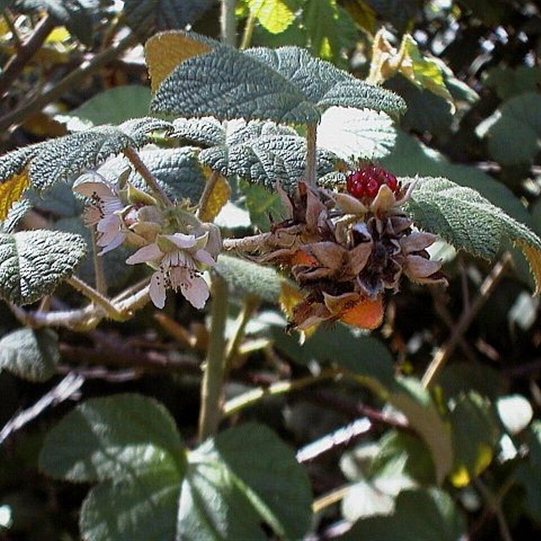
* **the flower cluster @ (348,252) → the white flower @ (176,266) length:** 4.0 centimeters
* **the ripe raspberry @ (369,181) major axis length:** 1.1 centimeters
* **width across the white flower @ (176,266):** 1.8 centimeters
* **estimated width of the flower cluster @ (348,252):** 3.6 centimeters
